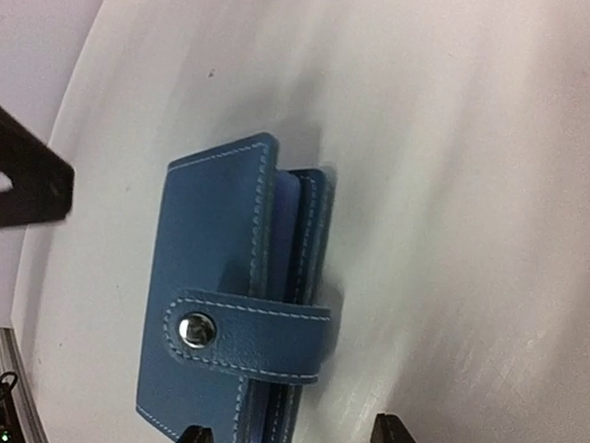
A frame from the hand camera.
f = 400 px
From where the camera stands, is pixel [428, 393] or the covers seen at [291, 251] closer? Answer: pixel [428, 393]
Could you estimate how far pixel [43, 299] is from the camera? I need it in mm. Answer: 325
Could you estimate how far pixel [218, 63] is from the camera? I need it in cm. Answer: 18.4
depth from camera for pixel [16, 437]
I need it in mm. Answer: 310
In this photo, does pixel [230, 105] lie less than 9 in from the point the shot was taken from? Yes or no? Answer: yes
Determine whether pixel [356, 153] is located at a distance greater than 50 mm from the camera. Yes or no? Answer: yes
